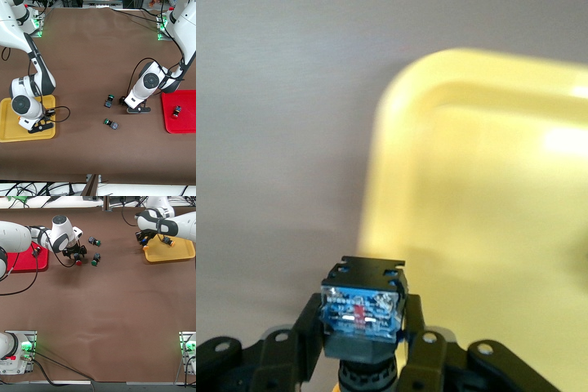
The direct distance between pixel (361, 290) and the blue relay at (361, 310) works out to 0.009 m.
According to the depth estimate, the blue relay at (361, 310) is 0.129 m from the camera.
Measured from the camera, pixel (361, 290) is 0.128 m away.
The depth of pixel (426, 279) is 0.210 m.
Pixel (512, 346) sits 0.221 m from the camera.
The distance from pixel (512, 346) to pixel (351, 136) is 0.181 m.
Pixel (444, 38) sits 0.177 m from the camera.
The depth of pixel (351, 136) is 0.190 m.
